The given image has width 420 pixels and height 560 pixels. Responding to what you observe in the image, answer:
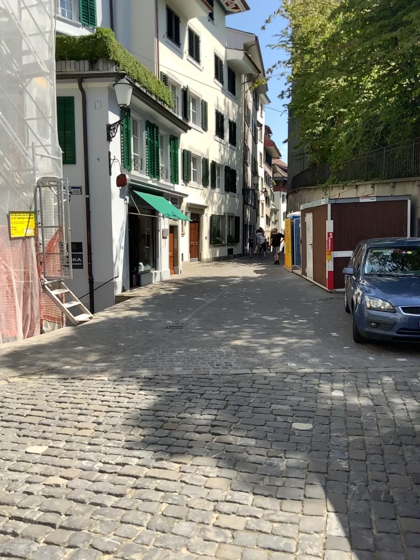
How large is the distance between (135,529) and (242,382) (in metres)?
2.62

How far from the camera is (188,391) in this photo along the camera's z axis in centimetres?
472

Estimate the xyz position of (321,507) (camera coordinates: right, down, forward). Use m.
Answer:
(0.63, 1.31, 2.65)

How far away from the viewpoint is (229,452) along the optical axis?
3.35 meters

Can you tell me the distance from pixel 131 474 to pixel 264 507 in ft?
3.01

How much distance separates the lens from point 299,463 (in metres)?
3.17

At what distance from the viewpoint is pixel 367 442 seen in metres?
3.48

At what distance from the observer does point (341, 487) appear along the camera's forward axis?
286 centimetres

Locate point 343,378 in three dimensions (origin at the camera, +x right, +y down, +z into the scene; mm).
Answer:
(1423, 1075, 4996)

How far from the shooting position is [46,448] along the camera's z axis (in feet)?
11.5

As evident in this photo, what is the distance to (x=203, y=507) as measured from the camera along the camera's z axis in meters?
2.67

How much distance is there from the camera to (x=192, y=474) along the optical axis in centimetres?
304

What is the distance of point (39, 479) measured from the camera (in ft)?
9.96

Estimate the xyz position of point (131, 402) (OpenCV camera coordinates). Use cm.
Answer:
(-76, 119, 446)
